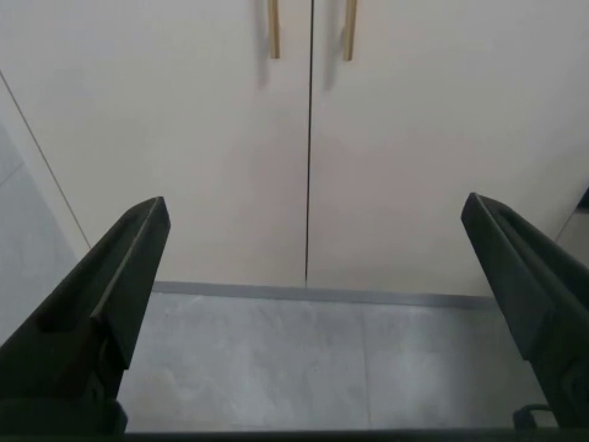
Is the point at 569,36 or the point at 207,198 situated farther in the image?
the point at 207,198

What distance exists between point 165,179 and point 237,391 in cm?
42.9

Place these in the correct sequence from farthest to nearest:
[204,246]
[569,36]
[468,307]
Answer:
[468,307], [204,246], [569,36]

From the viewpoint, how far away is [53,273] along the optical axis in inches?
27.14

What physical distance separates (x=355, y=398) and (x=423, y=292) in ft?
0.810

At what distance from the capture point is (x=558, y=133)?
540mm

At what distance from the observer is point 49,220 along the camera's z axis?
677 millimetres

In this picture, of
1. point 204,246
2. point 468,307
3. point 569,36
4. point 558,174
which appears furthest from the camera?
point 468,307

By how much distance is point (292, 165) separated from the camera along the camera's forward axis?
1.965 feet

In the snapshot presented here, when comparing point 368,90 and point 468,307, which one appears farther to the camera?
point 468,307

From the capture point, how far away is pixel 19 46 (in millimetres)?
487

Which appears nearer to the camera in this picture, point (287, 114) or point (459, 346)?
point (287, 114)

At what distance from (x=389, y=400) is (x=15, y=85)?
797 mm

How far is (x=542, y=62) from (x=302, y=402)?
0.663 meters

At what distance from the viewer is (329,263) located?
29.61 inches

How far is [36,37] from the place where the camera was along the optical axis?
48.0cm

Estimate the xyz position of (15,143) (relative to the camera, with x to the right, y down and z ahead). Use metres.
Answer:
(-0.417, -0.117, 0.584)

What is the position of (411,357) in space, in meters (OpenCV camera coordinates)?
(0.240, 0.280, 0.813)

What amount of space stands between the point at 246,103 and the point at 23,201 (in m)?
0.392

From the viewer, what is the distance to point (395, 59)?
48.3 cm

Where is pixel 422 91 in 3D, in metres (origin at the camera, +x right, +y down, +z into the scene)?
(0.164, -0.165, 0.510)

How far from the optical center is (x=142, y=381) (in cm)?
77.5

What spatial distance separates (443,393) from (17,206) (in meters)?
0.813
